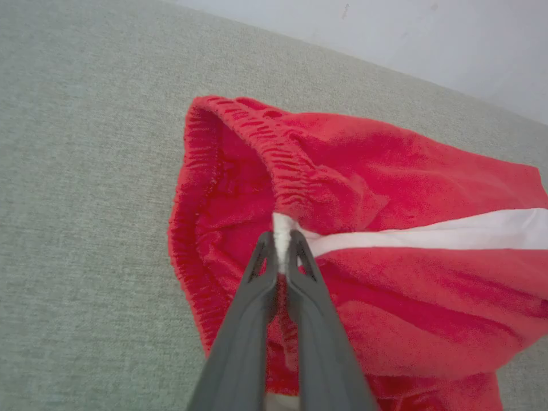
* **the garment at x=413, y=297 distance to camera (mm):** 135
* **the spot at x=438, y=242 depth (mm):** 158
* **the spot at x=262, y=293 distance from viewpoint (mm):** 75
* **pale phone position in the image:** Not found
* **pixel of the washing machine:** Not in this picture
